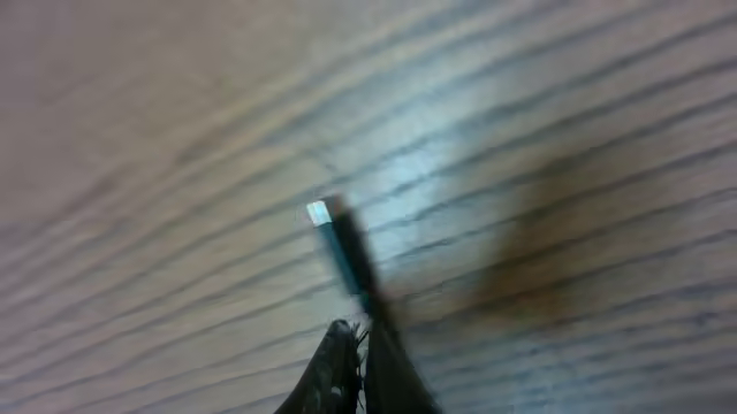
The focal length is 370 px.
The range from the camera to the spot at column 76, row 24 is 14 cm.
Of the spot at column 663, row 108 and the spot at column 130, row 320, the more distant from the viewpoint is the spot at column 130, row 320.
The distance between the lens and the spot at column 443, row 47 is 11 cm.
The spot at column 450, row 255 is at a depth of 11 cm.
